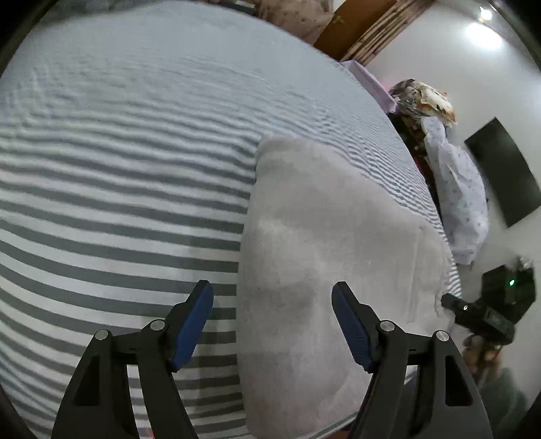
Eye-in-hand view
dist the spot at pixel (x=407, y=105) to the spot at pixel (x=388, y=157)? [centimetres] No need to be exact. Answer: 180 centimetres
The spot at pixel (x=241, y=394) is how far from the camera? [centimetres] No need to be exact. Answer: 10 centimetres
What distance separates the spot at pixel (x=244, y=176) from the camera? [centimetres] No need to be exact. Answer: 18 centimetres
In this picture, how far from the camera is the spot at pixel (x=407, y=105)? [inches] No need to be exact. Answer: 58 inches
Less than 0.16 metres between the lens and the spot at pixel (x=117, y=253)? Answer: yep
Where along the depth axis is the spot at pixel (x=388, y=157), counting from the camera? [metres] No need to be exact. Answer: 0.47 metres
